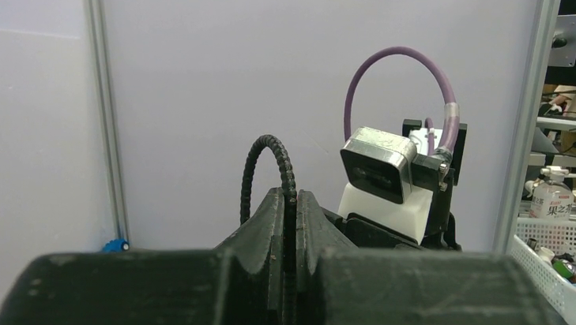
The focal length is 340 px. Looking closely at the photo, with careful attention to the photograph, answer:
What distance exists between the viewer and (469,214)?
81.3 cm

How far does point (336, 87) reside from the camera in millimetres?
792

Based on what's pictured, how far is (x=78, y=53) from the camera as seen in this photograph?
2.726ft

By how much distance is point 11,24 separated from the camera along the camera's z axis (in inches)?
26.39

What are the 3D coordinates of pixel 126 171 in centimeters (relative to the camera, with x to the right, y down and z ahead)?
(-45.5, 2.5, 96.6)

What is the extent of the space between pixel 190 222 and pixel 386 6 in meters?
0.743

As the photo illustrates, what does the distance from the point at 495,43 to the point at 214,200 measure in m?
0.766

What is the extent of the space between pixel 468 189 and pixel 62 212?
968 mm

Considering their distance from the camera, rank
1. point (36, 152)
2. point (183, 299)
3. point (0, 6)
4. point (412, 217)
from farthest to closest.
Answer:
1. point (36, 152)
2. point (0, 6)
3. point (412, 217)
4. point (183, 299)

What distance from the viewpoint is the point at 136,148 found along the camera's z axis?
3.086 feet

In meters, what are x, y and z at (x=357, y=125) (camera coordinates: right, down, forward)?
(0.165, -0.087, 0.804)

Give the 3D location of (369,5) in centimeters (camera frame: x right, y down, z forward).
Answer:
(17.9, -34.6, 73.5)

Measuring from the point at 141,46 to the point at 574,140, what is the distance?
1127 millimetres

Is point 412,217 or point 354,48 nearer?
point 412,217

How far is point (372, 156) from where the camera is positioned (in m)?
0.200

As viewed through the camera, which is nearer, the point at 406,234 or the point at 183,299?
the point at 183,299

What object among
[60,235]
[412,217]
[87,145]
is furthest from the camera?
[87,145]

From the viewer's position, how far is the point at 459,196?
810 millimetres

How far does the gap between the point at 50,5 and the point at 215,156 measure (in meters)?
0.494

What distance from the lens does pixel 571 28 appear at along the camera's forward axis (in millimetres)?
772

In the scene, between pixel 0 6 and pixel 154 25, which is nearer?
pixel 0 6

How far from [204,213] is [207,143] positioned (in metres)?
0.199

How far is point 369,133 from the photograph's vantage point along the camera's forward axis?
0.214 meters
